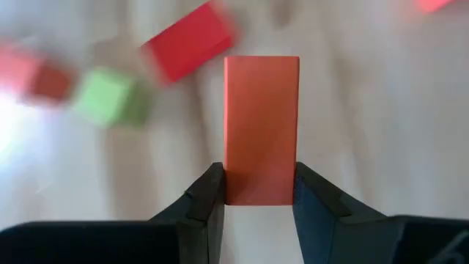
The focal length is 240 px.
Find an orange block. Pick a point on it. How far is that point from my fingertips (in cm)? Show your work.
Where the fingertips would meet: at (258, 175), depth ≈ 11.0 cm
Orange block: at (261, 77), depth ≈ 9.3 cm
Forward = object depth - fingertip depth = 9.3 - 11.0 = -1.7 cm
Right of the fingertips ≈ 0.0 cm
Down from the fingertips ≈ -4.1 cm
Distance = √(forward² + right² + down²) = √((-1.7)² + 0.0² + (-4.1)²) = 4.4 cm
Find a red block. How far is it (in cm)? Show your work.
Position in the image: (198, 37)
Opposite edges: (155, 65), (226, 18)
Size in pixels = √((226 - 155)² + (65 - 18)²) = 85 px
True size ≈ 5.7 cm
Depth = focal length · true size / size in pixels = 240 · 5.7 / 85 = 16.1 cm
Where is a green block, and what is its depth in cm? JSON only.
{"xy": [113, 101], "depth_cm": 14.8}
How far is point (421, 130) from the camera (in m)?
0.153
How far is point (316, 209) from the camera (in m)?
0.074
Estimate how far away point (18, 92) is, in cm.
15.8
